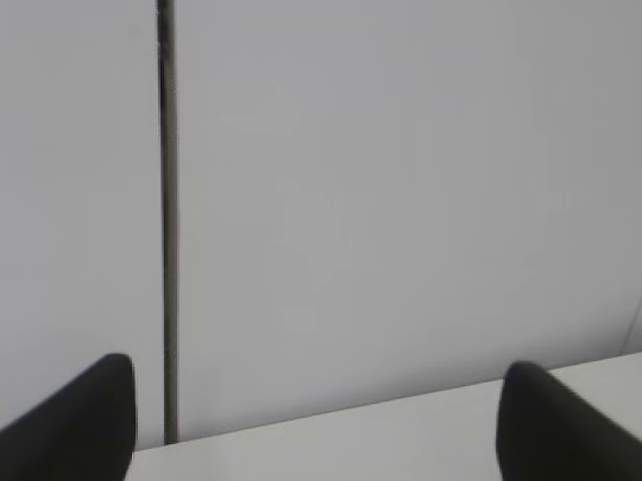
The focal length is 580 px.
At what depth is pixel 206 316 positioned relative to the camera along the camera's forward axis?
33.7 centimetres

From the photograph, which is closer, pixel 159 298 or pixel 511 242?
pixel 159 298

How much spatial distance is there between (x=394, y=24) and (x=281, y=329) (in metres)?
0.190

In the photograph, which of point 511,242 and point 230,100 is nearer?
point 230,100

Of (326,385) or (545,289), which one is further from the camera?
(545,289)

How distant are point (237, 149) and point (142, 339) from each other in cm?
12.2

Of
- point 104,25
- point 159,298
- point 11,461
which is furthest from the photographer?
point 159,298

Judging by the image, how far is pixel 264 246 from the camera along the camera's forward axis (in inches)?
12.95

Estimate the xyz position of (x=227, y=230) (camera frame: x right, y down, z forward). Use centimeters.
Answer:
(-5.0, -0.5, 31.4)

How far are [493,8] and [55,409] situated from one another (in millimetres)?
299

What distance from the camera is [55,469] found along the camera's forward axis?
8.5cm

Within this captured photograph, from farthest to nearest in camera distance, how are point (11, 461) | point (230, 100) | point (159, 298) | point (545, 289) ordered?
point (545, 289) → point (159, 298) → point (230, 100) → point (11, 461)

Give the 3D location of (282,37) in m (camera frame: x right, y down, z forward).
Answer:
(-0.018, -0.096, 0.274)

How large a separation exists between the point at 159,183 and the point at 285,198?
0.069 m

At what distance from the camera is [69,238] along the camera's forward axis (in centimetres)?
28.4

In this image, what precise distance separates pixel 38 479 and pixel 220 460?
0.300 metres

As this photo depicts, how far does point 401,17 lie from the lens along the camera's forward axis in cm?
29.4

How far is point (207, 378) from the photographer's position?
0.361 metres

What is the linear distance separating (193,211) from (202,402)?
13.5 centimetres

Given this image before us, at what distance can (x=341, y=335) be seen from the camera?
0.391m

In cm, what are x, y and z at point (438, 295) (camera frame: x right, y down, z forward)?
(8.2, 3.8, 41.1)

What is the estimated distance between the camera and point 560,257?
44.3 cm

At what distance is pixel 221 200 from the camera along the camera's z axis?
0.304m
